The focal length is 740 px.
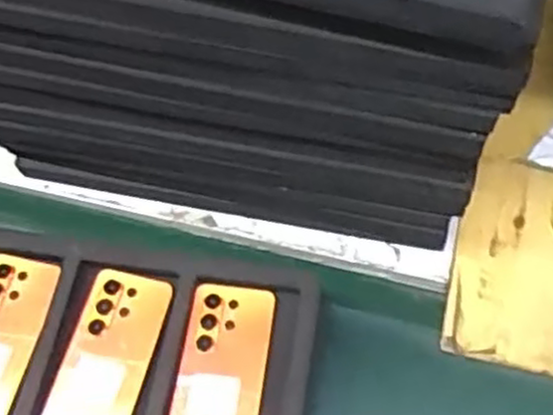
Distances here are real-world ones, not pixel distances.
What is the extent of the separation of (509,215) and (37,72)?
51.1 centimetres

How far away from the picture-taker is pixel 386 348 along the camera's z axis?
0.76 meters

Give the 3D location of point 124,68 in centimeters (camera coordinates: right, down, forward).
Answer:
(-12.5, -11.5, 60.3)

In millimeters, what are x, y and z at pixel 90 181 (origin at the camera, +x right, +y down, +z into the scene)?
(-208, -30, 832)

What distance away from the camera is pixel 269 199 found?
0.76m

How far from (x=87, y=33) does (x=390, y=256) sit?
397 millimetres

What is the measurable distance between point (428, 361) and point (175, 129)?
1.121 ft

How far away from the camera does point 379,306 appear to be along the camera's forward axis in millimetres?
776

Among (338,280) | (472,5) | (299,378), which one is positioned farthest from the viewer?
(338,280)

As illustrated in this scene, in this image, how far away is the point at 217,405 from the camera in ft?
2.21

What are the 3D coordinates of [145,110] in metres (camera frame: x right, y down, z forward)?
(-0.116, -0.087, 0.657)

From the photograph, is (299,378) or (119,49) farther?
(299,378)

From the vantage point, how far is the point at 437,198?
26.54 inches

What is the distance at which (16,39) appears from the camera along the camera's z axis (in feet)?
1.99

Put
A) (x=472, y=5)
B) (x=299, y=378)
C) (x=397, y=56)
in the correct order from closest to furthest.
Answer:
(x=472, y=5) < (x=397, y=56) < (x=299, y=378)

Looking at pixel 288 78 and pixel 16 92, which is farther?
pixel 16 92

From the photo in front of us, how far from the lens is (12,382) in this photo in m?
0.71

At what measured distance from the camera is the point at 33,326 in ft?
2.38

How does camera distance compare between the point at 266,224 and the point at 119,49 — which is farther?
the point at 266,224

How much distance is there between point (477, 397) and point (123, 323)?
35.0 centimetres

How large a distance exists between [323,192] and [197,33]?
0.24 meters

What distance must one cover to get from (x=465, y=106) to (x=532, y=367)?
33.4cm

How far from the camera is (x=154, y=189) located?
813 millimetres
